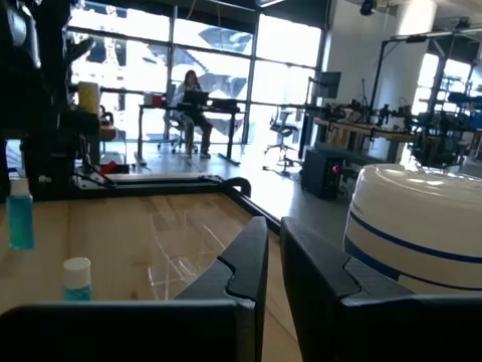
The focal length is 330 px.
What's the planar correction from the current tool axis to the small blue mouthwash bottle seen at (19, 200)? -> 11.3 inches to the left; 4.2 inches down.
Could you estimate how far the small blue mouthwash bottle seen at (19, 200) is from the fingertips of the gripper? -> 15.8 inches.
